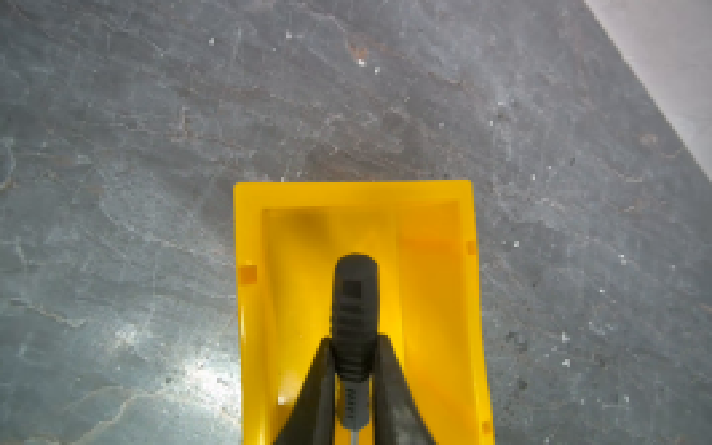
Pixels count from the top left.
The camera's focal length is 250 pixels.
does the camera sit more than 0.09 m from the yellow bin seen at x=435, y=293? Yes
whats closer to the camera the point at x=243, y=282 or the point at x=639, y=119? I'd say the point at x=243, y=282.
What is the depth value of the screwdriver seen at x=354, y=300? Somewhere near 0.081 m.
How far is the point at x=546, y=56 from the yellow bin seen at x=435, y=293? Estimated: 0.294 m.
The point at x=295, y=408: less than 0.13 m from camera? Yes
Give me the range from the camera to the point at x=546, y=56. Close to 0.280 m.
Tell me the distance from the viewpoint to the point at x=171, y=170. 0.161 m.
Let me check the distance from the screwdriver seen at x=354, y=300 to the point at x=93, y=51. About 0.212 m.
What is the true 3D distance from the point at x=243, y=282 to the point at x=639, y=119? ~0.504 m
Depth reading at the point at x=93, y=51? The point at x=93, y=51 sits about 0.152 m away.
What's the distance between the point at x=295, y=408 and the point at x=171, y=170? It's about 0.160 m.
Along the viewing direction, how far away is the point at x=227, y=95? It's roughly 0.174 m from the lens.
